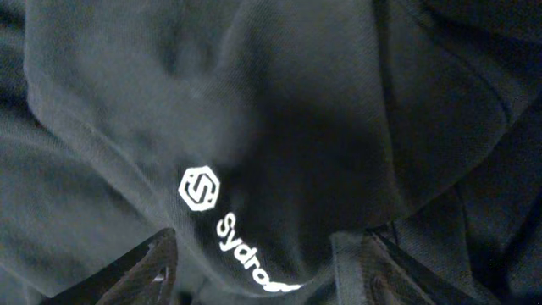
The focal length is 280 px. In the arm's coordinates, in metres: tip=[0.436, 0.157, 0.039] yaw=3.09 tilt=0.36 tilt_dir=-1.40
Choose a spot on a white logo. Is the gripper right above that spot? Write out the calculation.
White logo: pixel (229, 224)
Where the gripper would land: (273, 222)
Error right in the image ~ -0.021 m
Error up in the image ~ -0.002 m
Image right, in the arm's axes = (cos(yaw), sin(yaw)) = (cos(3.09), sin(3.09)) = (-0.999, 0.052)
Image up, in the arm's axes = (-sin(yaw), cos(yaw)) = (-0.052, -0.999)
Move = error right * image right + error up * image up = -0.021 * (-0.999, 0.052) + (-0.002) * (-0.052, -0.999) = (0.021, 0.001) m
New position = tip + move = (0.436, 0.157) + (0.021, 0.001) = (0.457, 0.158) m
Length of the move = sqrt(0.021**2 + 0.001**2) = 0.021 m
Lined up (within 0.02 m)? 0.021 >= 0.02, so no
